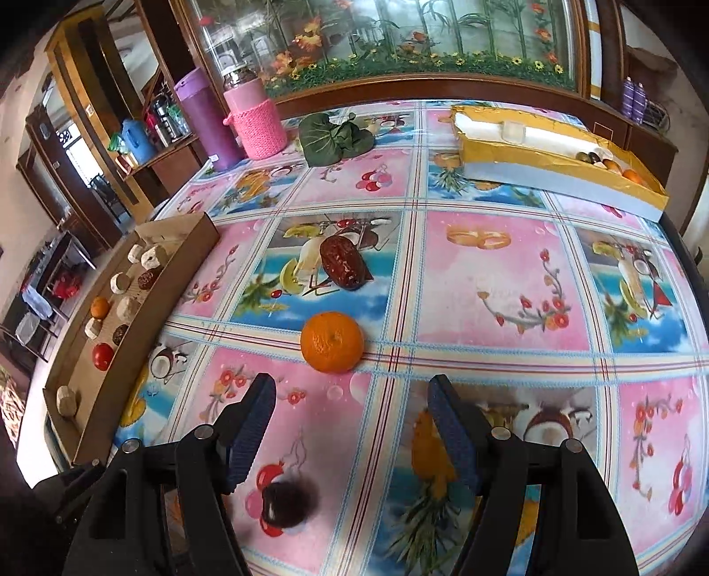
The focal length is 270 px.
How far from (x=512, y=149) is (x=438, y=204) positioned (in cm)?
9.7

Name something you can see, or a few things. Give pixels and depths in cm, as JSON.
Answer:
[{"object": "plum", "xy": [286, 503], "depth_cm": 10.4}, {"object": "large red date", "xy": [344, 262], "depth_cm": 18.5}, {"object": "yellow box", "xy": [554, 155], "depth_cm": 17.5}]

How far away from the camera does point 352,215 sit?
0.808 ft

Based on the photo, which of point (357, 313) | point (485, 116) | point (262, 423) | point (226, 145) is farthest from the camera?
point (226, 145)

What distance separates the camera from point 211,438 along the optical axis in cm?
6.9

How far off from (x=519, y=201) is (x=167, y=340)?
36.2 centimetres

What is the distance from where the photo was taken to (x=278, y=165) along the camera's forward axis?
14.61 inches

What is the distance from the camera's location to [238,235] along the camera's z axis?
277 millimetres

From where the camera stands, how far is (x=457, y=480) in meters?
0.11

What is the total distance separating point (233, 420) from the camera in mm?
80

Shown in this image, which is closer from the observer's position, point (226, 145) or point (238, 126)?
point (238, 126)

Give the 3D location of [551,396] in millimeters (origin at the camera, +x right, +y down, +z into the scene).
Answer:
(116, 52, 119)

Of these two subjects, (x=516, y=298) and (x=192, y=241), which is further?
(x=192, y=241)

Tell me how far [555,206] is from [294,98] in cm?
125.2

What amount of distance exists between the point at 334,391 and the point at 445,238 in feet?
0.47

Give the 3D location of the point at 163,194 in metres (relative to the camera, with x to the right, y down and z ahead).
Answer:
(-1.498, -0.891, 1.676)

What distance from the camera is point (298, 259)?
22.8cm

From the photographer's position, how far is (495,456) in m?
0.06
